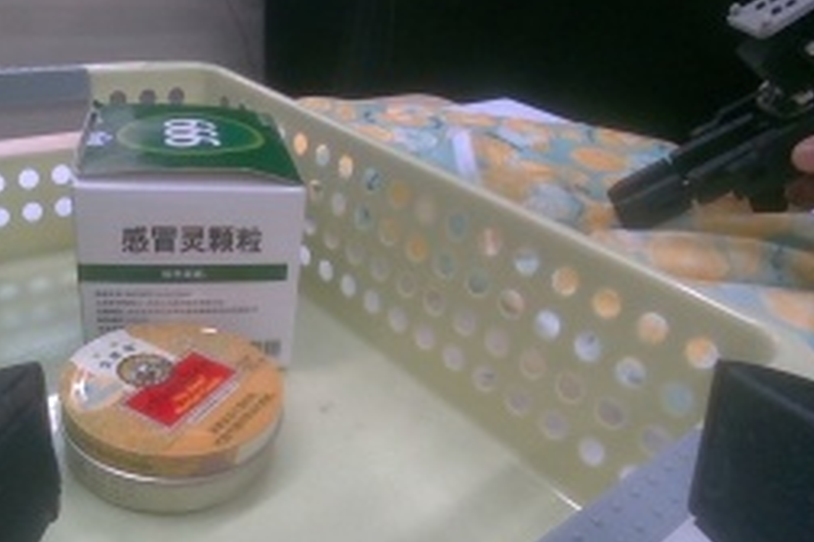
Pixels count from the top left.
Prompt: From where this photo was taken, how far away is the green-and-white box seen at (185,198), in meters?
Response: Approx. 0.226 m.

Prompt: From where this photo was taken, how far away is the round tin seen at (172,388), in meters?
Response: Approx. 0.220 m.

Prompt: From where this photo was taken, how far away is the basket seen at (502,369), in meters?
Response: Approx. 0.244 m.

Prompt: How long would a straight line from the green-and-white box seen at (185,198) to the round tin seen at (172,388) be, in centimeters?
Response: Approx. 6.1 cm.

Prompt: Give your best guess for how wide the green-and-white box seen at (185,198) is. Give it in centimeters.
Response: Approx. 7.5 cm.

